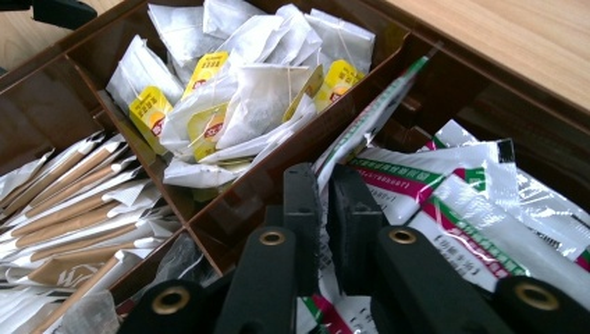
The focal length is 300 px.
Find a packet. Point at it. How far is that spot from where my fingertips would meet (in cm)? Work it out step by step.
Where the fingertips would meet: at (318, 184), depth ≈ 11.2 cm
Packet: at (484, 223), depth ≈ 9.4 cm
Forward = object depth - fingertip depth = 9.4 - 11.2 = -1.8 cm
Right of the fingertips ≈ 5.1 cm
Down from the fingertips ≈ 1.1 cm
Straight-line distance = √(forward² + right² + down²) = √((-1.8)² + 5.1² + 1.1²) = 5.5 cm
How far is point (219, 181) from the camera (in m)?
0.129
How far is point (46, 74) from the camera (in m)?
0.158
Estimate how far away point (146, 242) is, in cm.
11.1
